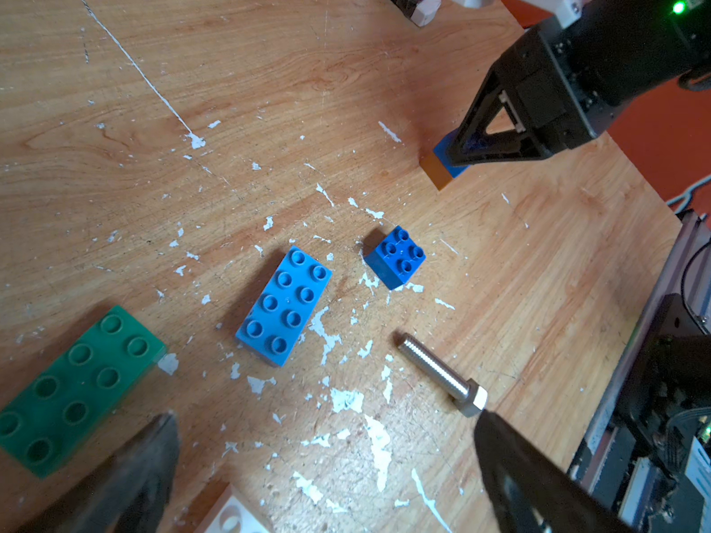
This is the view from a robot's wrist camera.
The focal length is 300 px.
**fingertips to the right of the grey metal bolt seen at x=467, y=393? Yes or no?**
No.

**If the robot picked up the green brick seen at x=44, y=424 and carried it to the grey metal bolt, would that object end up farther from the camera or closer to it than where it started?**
farther

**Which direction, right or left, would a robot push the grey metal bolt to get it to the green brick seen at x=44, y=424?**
left

